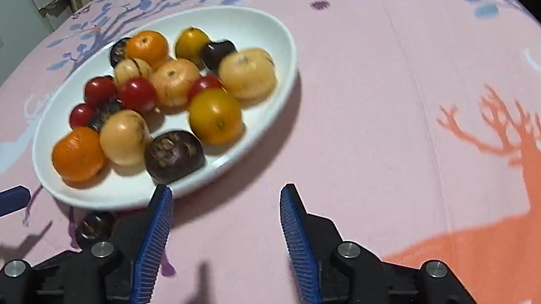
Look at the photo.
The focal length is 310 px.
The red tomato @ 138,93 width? 0.029 metres
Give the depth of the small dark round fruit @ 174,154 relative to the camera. 0.194 metres
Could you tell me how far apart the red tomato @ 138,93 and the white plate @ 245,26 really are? 0.135 metres
